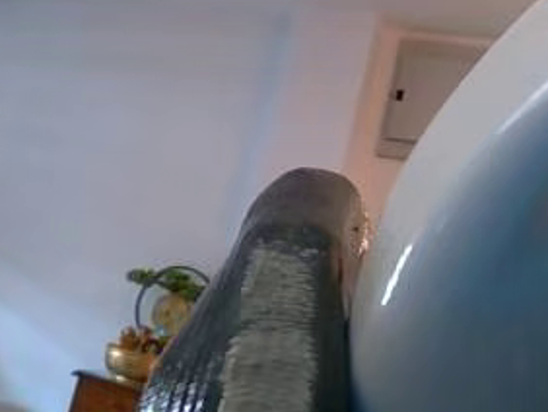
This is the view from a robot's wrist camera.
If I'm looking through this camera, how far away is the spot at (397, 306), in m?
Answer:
Depth: 0.063 m.
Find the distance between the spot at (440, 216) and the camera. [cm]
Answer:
Looks like 6.1 cm.
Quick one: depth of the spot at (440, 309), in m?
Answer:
I'd say 0.060 m.
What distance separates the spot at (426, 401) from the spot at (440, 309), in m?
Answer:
Straight line: 0.007 m.
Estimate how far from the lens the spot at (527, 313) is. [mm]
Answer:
58 mm from the camera.
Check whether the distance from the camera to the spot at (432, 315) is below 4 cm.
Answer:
No
